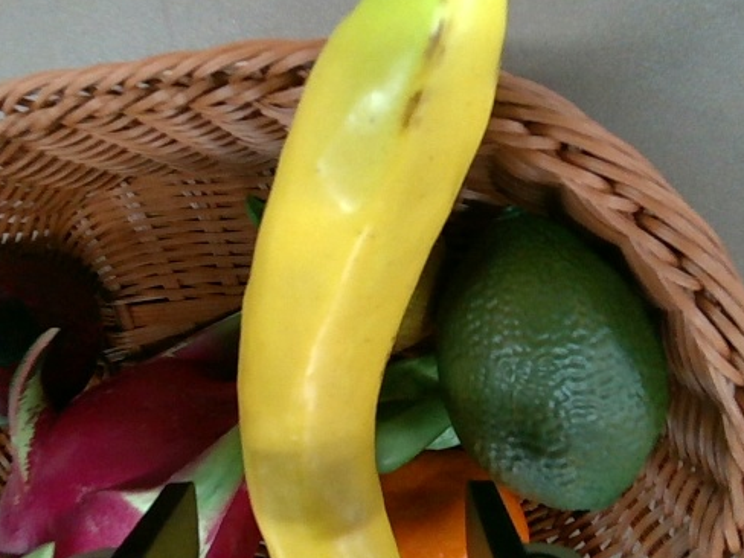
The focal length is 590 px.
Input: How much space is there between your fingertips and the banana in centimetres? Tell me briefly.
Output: Roughly 6.4 cm.
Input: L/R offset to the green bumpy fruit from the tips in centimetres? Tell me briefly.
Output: 5.7 cm right or so.
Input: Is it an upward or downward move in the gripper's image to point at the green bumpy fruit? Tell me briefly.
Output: Should be up.
